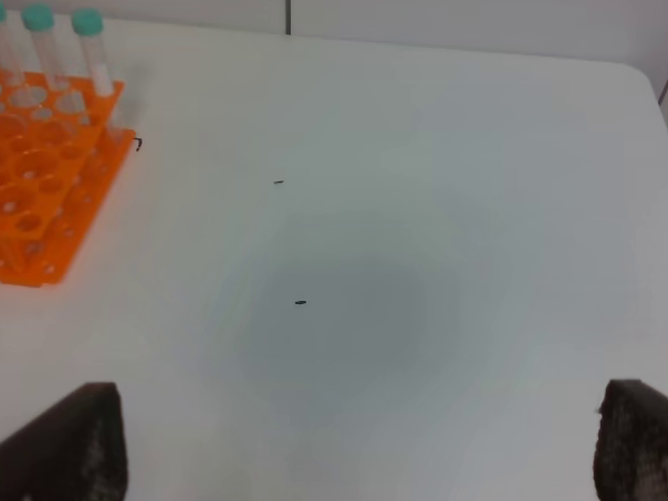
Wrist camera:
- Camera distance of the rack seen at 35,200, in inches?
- 17.8 in
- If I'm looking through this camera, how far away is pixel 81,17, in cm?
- 48.9 cm
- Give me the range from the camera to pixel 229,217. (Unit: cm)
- 52.4 cm
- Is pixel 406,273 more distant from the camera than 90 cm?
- No
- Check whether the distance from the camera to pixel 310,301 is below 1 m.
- Yes
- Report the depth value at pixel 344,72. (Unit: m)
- 0.657 m
